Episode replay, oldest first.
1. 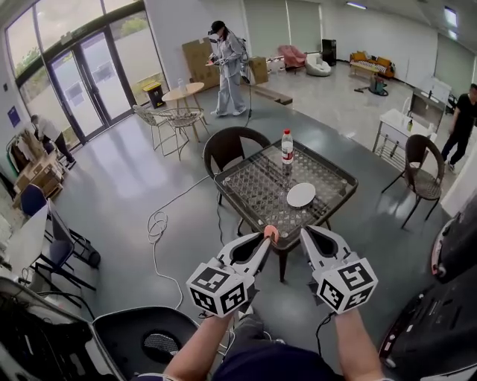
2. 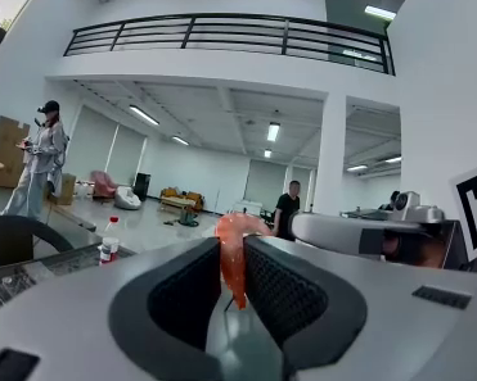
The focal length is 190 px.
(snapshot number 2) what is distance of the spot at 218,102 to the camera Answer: It's roughly 3.06 m from the lens.
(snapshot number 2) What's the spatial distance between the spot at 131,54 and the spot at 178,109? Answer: It comes to 1.71 m.
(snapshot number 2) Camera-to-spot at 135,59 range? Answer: Approximately 2.07 m.
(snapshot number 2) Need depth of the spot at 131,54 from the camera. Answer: Estimated at 2.08 m.
